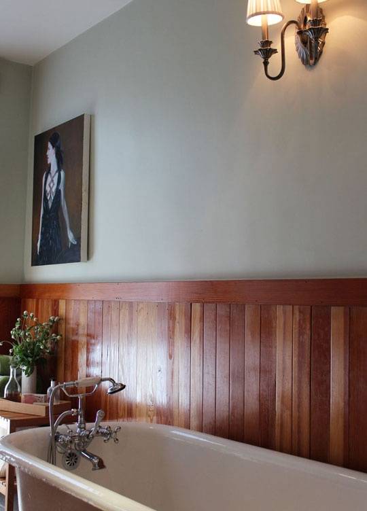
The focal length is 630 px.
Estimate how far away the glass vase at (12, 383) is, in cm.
344.3
